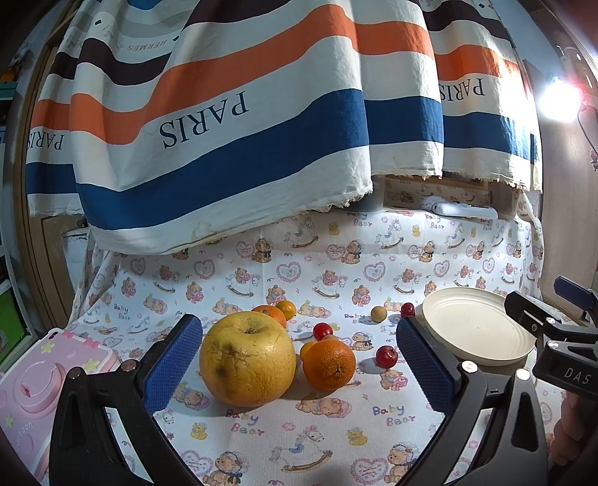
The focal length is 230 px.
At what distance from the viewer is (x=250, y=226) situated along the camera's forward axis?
26.3 cm

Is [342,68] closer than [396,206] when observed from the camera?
Yes

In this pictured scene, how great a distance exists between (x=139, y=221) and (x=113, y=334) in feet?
0.644

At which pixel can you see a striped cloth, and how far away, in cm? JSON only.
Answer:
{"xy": [239, 123], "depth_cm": 24.2}

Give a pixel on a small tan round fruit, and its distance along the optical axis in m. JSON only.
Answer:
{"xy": [377, 313], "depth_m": 0.296}

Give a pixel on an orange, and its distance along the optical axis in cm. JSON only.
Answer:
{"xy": [329, 363], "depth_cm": 18.2}

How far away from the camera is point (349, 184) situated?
0.684ft

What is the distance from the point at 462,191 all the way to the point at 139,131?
2.102 feet

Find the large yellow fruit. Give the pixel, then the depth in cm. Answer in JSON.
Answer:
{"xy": [247, 361], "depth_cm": 15.3}

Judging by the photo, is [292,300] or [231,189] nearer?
[231,189]

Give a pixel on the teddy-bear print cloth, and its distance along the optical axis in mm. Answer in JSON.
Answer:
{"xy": [262, 440], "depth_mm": 137}

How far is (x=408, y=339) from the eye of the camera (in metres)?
0.092

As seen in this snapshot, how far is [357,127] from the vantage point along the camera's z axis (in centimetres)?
19.9

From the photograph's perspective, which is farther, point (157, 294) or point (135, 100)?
point (157, 294)

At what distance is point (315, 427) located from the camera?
151 millimetres

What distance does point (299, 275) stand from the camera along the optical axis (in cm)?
34.3

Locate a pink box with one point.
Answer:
(41, 365)

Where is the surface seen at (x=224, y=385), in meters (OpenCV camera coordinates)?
(-0.057, 0.105, 0.148)

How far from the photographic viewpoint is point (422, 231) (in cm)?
32.4

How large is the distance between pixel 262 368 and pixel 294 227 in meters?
0.207

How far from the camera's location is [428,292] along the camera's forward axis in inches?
13.74

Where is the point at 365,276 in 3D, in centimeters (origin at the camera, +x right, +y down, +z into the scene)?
(10.5, 4.2, 34.5)

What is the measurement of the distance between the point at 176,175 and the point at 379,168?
26.9cm
